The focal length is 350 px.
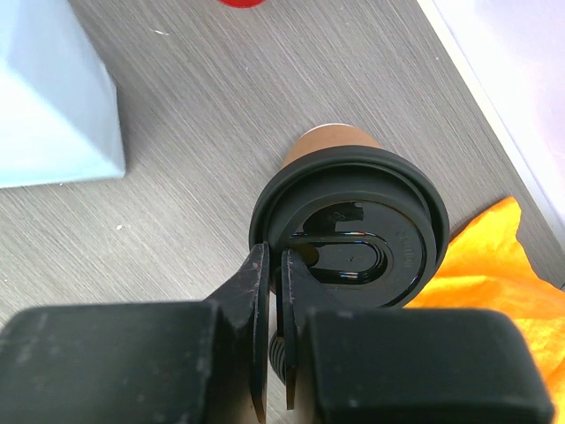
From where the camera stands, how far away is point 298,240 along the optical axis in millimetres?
137

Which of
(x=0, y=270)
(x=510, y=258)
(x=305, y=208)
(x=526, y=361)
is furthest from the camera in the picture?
(x=510, y=258)

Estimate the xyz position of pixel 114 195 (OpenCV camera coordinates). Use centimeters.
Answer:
(-20.4, -1.9, 41.3)

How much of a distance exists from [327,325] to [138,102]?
44.0cm

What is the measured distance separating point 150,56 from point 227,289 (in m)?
0.409

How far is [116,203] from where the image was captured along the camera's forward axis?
41.5cm

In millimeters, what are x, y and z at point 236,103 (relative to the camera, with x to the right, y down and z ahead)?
(-61, -137, 441)

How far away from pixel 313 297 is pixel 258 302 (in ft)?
0.047

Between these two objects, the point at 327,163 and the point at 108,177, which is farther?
the point at 108,177

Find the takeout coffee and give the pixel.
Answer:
(333, 147)

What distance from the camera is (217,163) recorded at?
440 mm

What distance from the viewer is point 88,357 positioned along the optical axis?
0.031m

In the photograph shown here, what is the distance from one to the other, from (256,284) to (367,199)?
0.184 feet

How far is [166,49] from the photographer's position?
417mm

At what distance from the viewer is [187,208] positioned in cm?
43.4

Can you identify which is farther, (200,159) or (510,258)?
(510,258)

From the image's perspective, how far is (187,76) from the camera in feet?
1.394

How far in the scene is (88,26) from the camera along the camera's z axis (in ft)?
1.300

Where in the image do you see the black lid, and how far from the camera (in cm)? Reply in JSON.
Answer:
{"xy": [388, 213], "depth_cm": 13.2}
